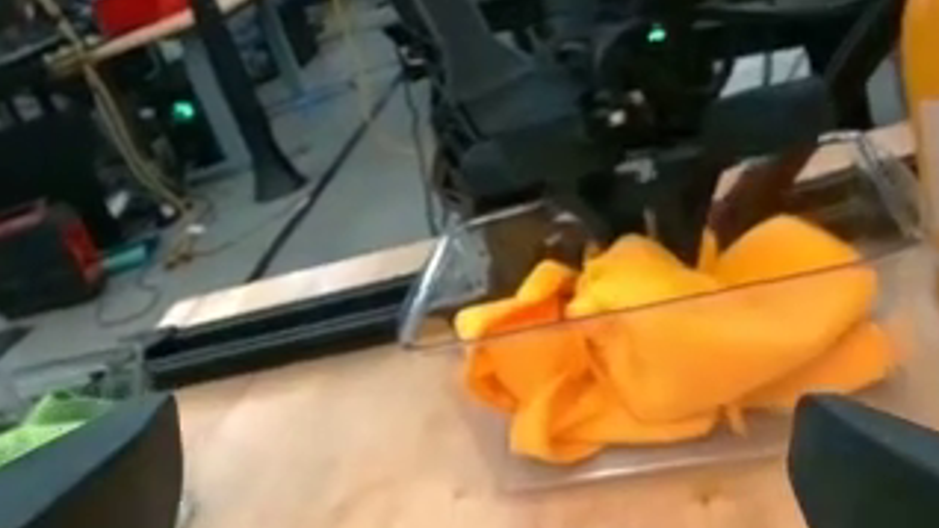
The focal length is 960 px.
- Is the orange cloth near x=633, y=349 narrow enough for the fingers, given they open to 20 cm? Write 1 for yes and 0 for no.
= 1
- With the gripper camera fixed, should the orange cloth near x=633, y=349 be shifted right or left to centre it horizontally?
= left
